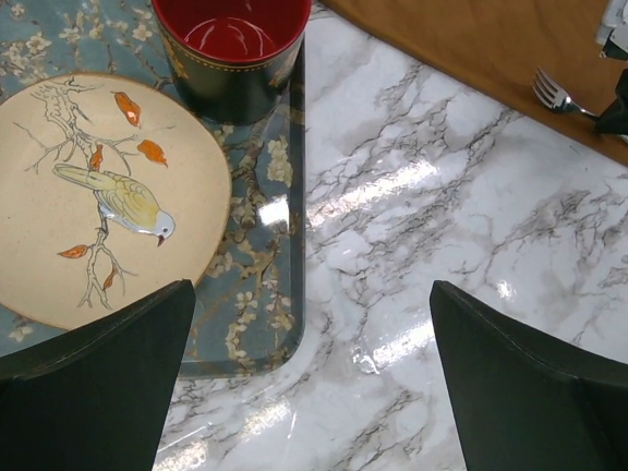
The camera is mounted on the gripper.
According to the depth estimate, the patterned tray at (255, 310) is 37.2 centimetres from the camera.
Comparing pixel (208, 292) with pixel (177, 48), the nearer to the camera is pixel (177, 48).
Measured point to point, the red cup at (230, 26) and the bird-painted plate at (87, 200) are 19.1 centimetres apart.
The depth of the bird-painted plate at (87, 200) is 34.8 centimetres.
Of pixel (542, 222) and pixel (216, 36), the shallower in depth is pixel (216, 36).
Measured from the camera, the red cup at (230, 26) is 37.4 centimetres away.
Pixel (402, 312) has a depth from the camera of 39.7 centimetres.
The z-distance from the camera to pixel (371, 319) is 39.1 centimetres.
